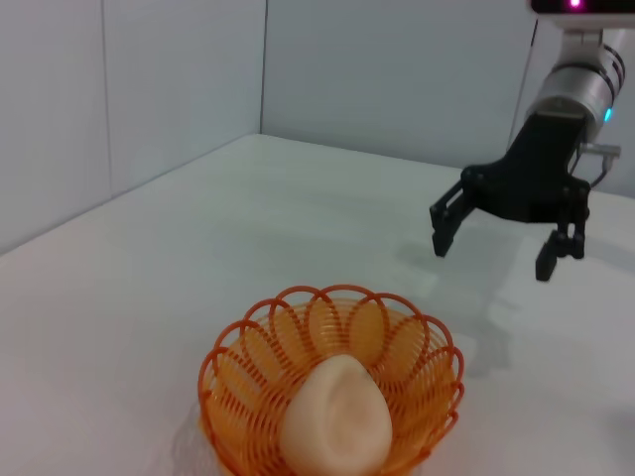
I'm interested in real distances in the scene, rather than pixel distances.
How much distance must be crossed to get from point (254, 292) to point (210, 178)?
0.286m

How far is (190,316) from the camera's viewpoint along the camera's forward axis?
1.559 ft

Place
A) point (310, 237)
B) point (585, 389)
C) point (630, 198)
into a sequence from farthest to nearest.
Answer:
point (630, 198), point (310, 237), point (585, 389)

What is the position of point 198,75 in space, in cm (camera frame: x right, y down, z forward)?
(-14.1, -20.9, 76.8)

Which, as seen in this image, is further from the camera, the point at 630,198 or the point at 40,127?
the point at 630,198

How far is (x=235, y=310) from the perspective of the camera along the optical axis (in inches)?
19.27

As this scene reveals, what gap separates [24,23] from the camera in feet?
1.622

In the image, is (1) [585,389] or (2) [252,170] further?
(2) [252,170]

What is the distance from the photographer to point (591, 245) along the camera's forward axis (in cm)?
68.9

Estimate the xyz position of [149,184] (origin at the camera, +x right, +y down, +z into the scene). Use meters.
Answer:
(-0.191, -0.066, 0.716)

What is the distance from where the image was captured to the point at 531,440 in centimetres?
38.8

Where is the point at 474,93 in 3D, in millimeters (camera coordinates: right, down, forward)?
(240, -215, 890)

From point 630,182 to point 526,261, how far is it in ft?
1.175

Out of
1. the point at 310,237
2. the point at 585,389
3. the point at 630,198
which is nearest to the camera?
the point at 585,389

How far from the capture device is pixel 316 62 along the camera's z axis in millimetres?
949

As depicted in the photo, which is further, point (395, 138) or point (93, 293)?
point (395, 138)

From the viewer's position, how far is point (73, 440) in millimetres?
354

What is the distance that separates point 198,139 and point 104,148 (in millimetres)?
195

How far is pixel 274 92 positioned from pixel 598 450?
751 millimetres

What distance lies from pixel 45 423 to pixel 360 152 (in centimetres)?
67.8

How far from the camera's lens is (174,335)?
450 mm

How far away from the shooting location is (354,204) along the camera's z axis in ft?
2.399

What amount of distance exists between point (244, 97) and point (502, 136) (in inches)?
15.20
